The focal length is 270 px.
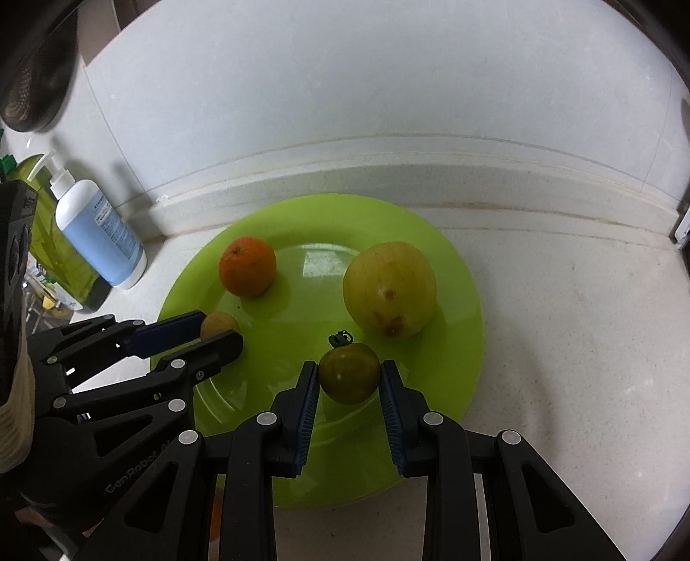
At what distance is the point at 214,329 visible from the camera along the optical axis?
140mm

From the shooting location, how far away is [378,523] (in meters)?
0.098

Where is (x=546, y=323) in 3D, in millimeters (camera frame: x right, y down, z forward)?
(133, 18, 143)

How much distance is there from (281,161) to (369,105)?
3.47 inches

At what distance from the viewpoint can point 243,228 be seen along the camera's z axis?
8.14 inches

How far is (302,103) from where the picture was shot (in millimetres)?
162

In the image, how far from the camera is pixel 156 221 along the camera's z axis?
244 mm

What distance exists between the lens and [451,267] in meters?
0.154

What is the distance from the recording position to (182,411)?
74 mm

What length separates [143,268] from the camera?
23.3 centimetres

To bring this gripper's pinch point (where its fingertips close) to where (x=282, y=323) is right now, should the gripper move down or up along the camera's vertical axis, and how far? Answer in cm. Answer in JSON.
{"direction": "up", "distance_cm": 1.9}

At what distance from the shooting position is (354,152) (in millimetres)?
194

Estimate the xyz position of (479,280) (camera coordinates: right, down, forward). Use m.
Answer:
(0.091, -0.011, 0.169)

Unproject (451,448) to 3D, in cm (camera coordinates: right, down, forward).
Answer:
(2.9, 4.2, 6.1)

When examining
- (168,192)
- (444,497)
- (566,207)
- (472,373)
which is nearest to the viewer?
(444,497)

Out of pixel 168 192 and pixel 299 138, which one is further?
pixel 168 192

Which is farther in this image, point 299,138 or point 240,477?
point 299,138

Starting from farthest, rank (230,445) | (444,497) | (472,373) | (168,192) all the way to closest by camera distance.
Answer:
(168,192) > (472,373) > (230,445) > (444,497)

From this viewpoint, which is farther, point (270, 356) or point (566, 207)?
point (566, 207)

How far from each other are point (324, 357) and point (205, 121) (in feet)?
0.704

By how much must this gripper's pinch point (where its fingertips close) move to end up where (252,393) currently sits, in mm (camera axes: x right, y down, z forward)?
(-57, 21, 13)

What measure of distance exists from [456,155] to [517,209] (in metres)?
0.081

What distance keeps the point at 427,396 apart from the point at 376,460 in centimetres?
3.9

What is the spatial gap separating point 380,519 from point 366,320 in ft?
0.343

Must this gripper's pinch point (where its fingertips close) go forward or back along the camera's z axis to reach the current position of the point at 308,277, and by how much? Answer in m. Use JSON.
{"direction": "forward", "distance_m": 0.055}

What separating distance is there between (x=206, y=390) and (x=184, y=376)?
0.196ft

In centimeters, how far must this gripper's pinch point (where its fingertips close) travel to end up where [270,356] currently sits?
5.5
